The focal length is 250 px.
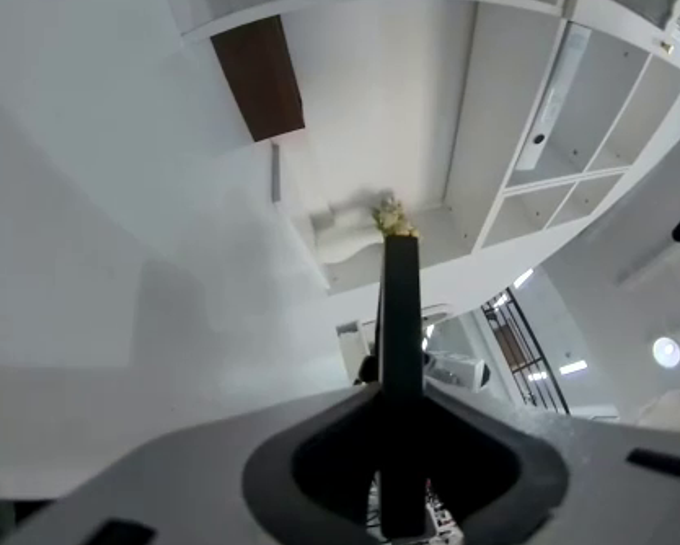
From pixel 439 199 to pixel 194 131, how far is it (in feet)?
2.692

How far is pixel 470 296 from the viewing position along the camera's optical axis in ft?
6.498

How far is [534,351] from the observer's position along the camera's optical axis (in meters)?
3.903

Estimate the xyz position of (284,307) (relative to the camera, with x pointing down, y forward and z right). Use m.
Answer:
(0.055, 0.395, -0.088)

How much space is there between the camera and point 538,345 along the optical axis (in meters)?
3.860

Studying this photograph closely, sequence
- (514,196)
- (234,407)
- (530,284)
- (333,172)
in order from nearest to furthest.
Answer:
(234,407) → (333,172) → (514,196) → (530,284)

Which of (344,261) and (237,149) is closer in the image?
(237,149)

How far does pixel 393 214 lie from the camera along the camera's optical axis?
0.725 m

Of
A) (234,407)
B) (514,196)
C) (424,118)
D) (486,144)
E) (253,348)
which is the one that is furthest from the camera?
(514,196)

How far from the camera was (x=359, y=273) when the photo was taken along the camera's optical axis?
806 mm

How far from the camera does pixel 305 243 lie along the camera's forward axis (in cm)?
61.7

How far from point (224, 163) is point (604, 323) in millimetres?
5998

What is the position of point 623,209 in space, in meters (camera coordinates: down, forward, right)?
(-1.167, 2.570, 5.134)

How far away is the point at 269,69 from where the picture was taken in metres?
0.320

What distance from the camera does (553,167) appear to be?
0.491 meters

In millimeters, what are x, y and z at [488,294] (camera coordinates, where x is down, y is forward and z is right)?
(234, 2134, 1449)

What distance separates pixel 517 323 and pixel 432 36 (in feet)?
17.570

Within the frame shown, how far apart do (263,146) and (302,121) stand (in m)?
0.120

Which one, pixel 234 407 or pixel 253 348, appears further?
pixel 253 348

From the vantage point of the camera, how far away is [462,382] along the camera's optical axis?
10.18 inches

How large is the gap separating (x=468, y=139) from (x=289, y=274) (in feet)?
1.887

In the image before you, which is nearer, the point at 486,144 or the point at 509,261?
the point at 486,144

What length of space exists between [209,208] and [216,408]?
0.184 metres
